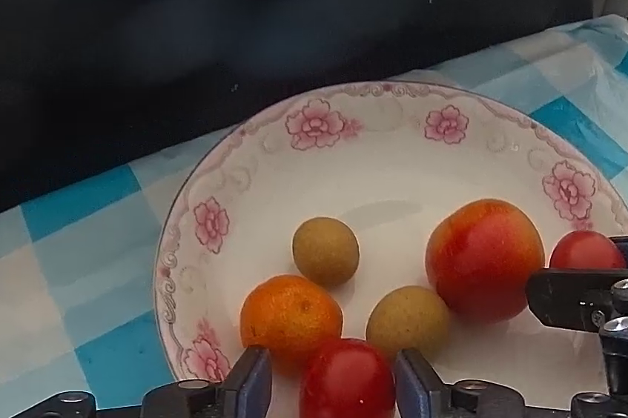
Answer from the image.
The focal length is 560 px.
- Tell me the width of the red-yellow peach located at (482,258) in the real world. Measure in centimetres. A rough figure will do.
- In reality, the red-yellow peach located at (482,258) is 4 centimetres wide.
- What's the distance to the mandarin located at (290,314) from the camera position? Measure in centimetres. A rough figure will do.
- The mandarin located at (290,314) lies at roughly 17 centimetres from the camera.
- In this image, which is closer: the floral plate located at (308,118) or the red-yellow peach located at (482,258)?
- Checking the floral plate located at (308,118) against the red-yellow peach located at (482,258), the one with less depth is the red-yellow peach.
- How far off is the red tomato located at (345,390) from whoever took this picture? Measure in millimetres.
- The distance between the lens and the red tomato located at (345,390) is 159 millimetres.
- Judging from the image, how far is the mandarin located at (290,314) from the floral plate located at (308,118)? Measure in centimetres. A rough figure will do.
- The direct distance between the mandarin located at (290,314) and the floral plate located at (308,118) works out to 10 centimetres.
